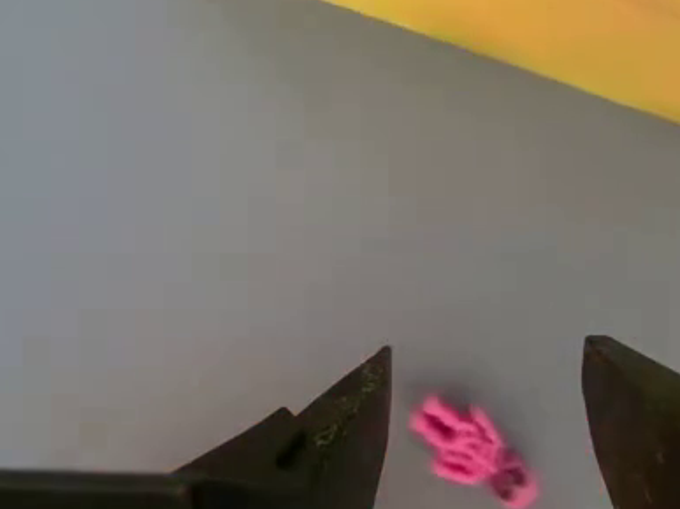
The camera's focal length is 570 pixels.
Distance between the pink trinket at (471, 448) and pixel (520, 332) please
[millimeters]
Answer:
32 millimeters
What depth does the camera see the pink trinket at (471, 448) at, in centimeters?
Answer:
13.6 centimeters
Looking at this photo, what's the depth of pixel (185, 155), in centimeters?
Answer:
15.7 centimeters
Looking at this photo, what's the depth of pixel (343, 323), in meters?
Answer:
0.151 meters
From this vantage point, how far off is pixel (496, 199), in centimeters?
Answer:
14.5 centimeters
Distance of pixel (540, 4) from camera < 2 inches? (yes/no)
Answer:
No
